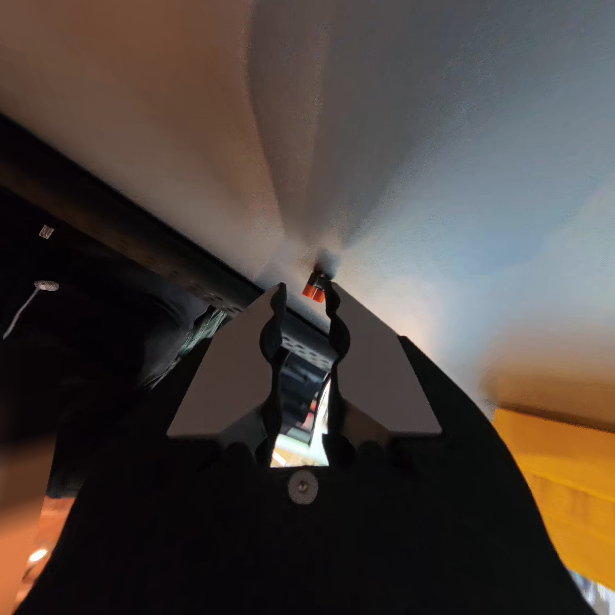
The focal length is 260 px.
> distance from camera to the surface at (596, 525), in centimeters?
18.4cm
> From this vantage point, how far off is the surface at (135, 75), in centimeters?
9.4cm
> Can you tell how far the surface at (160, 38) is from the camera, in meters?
0.079m
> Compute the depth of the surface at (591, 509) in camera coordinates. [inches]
7.5in
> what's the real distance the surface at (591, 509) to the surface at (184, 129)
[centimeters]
35.3cm
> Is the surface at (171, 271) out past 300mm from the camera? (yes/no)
no
